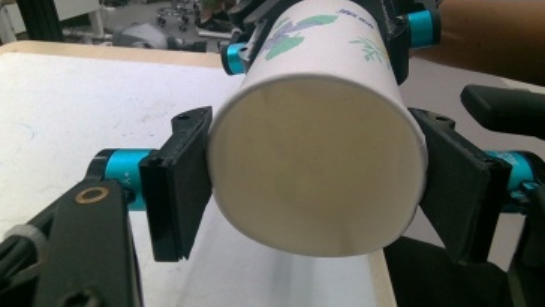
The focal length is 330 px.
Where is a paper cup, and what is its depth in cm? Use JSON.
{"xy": [318, 154], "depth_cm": 8.4}
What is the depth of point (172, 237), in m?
0.07
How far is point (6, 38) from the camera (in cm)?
177.6
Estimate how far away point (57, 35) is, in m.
1.19
